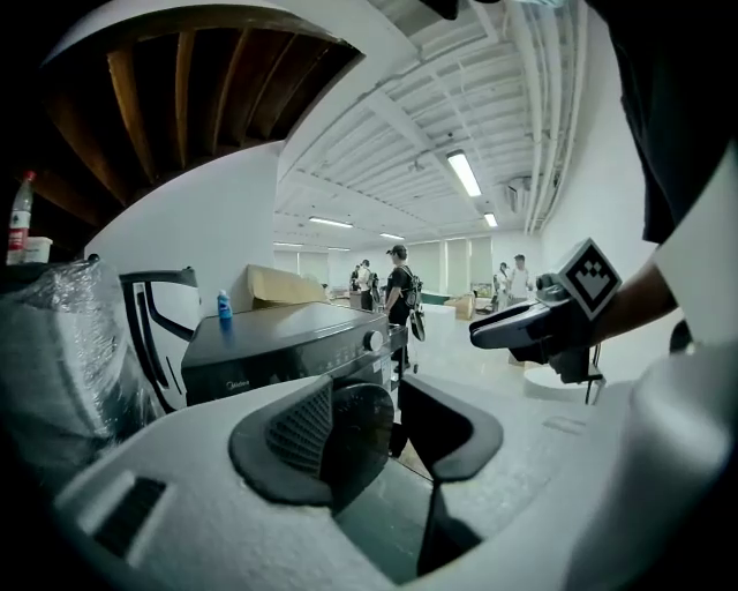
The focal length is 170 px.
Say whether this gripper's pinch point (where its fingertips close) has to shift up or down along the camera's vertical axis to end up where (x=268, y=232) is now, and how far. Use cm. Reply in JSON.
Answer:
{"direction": "up", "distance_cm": 63.7}

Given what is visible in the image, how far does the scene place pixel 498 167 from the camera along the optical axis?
1.911 metres

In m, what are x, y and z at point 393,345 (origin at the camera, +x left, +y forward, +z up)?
(-0.186, 1.299, -0.426)

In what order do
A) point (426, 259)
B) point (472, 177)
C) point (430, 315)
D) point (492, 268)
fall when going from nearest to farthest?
point (472, 177) → point (430, 315) → point (492, 268) → point (426, 259)

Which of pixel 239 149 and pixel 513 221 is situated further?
pixel 513 221

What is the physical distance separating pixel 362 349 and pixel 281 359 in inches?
9.55

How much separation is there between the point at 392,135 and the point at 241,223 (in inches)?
75.98

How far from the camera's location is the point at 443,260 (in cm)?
514.9

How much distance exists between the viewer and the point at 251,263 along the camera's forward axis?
1.447 meters

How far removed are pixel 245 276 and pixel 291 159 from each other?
1480mm

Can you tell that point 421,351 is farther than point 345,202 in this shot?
No

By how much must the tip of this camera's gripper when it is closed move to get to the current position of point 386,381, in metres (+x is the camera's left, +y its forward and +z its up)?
(-0.056, 0.490, -0.284)

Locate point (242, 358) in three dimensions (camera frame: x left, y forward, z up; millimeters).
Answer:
(249, 285, -134)

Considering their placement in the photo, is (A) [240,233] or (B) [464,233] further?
(B) [464,233]

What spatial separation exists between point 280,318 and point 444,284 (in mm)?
5291

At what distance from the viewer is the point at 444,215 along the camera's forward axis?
4202mm

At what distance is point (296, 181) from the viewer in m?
2.295

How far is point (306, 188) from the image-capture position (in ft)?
9.159

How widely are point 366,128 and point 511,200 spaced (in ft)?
9.328

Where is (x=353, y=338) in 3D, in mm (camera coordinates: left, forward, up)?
(46, 484, -138)

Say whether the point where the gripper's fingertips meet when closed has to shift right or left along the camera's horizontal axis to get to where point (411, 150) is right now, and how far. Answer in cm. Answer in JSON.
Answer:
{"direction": "right", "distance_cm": 54.4}

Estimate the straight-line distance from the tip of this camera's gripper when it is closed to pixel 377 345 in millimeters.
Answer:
447

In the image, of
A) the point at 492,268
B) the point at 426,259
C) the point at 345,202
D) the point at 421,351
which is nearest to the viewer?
the point at 421,351

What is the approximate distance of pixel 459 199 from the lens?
10.332 feet

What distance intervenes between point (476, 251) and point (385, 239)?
285.6 cm

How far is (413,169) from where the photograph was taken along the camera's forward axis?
1765mm

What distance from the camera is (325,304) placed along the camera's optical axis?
35.68 inches
